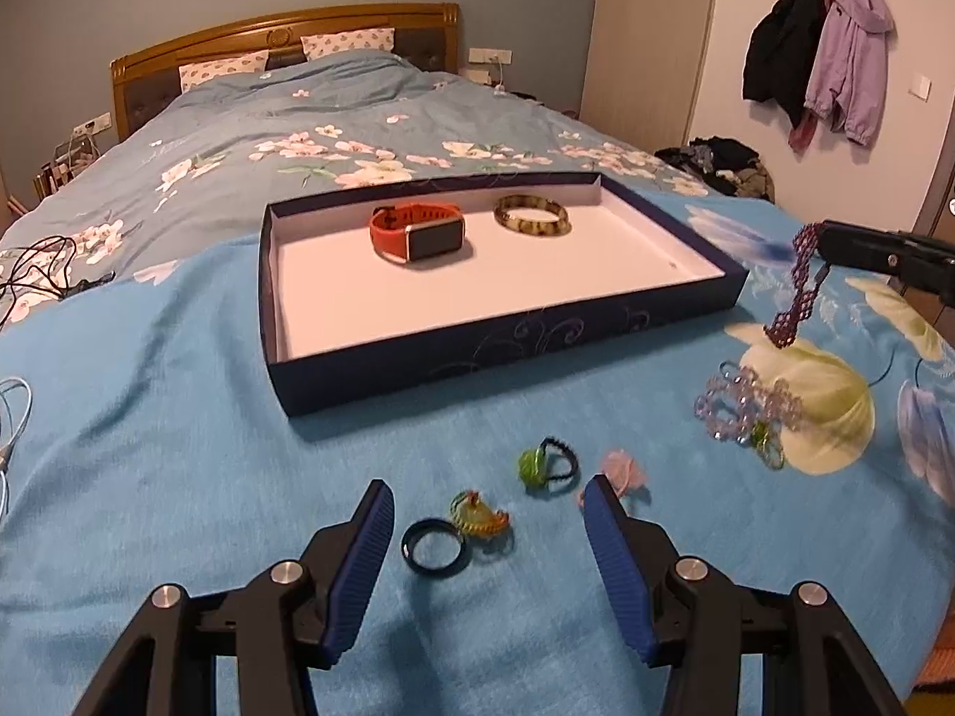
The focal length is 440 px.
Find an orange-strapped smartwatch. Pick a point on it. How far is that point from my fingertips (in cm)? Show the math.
Where the fingertips would meet: at (487, 489), depth ≈ 13.1 cm
Orange-strapped smartwatch: at (414, 232), depth ≈ 25.9 cm
Ahead = object depth - fingertip depth = 25.9 - 13.1 = 12.8 cm
Right of the fingertips ≈ -4.6 cm
Down from the fingertips ≈ -12.5 cm
Total distance = √(ahead² + right² + down²) = √(12.8² + (-4.6)² + (-12.5)²) = 18.5 cm
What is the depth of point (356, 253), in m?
0.28
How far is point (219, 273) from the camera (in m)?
0.26
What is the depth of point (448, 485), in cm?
16.3
